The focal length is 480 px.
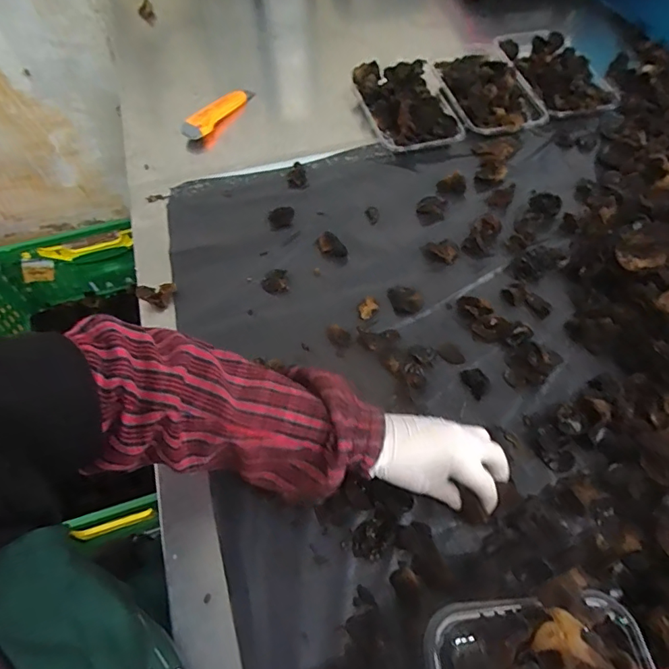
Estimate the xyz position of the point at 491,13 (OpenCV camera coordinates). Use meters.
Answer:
(0.332, -0.677, 1.018)

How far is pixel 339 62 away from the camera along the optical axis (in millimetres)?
1179

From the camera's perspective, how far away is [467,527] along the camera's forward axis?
1.428 feet

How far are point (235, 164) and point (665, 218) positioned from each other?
60.0cm

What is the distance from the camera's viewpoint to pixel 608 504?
439 millimetres

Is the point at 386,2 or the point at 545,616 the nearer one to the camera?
the point at 545,616

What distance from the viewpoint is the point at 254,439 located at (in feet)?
1.23

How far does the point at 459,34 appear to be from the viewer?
103.2 centimetres

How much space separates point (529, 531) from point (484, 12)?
1034 millimetres

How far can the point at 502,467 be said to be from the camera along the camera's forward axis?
421 mm

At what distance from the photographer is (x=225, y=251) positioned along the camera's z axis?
608 mm

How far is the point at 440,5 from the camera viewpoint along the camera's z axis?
1072 millimetres

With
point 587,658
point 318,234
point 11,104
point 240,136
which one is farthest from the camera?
point 11,104

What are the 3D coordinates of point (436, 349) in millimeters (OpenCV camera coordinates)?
(115, 17, 544)

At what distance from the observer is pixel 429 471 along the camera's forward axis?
398 millimetres

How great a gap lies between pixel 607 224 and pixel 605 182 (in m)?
0.12

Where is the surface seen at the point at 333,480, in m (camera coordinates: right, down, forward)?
(-0.001, 0.114, 0.378)

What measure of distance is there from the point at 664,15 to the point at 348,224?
2.955 feet

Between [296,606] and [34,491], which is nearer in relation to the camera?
[34,491]

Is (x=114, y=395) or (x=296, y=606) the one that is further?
(x=296, y=606)

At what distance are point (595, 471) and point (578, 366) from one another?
4.76 inches

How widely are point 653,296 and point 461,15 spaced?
2.638 feet

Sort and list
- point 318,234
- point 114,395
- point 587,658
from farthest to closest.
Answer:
1. point 318,234
2. point 114,395
3. point 587,658
